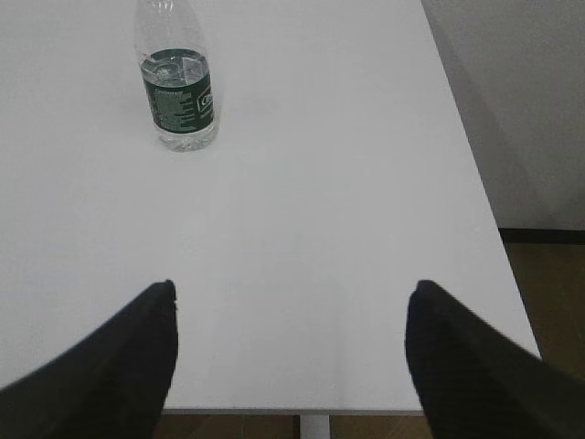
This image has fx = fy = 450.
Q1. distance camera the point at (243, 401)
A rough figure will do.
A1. Roughly 31 cm

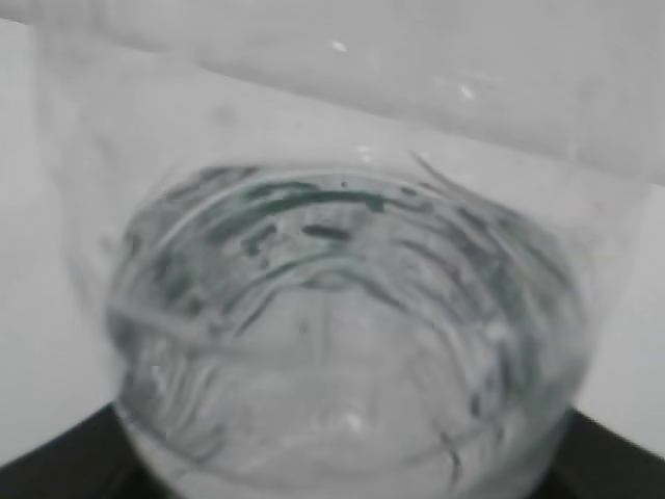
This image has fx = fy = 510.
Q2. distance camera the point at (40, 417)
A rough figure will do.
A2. Roughly 19 cm

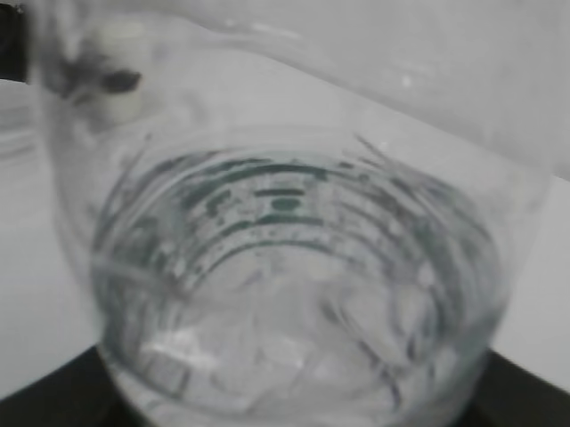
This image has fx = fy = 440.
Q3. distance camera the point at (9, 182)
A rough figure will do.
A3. Roughly 36 cm

